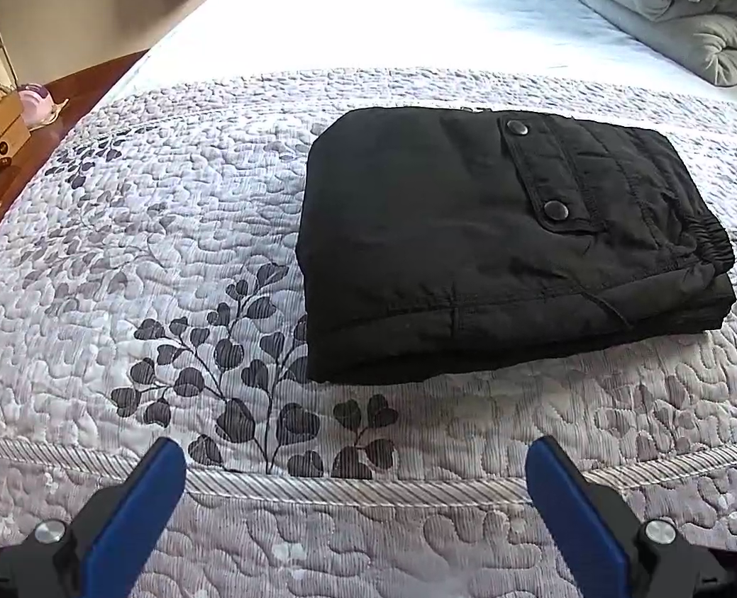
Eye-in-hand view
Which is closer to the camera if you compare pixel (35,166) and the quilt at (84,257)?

The quilt at (84,257).

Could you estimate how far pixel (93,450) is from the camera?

240 mm.

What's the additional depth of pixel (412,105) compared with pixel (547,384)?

249 mm.

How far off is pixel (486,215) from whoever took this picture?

274 mm.

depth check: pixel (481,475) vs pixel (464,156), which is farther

Pixel (464,156).

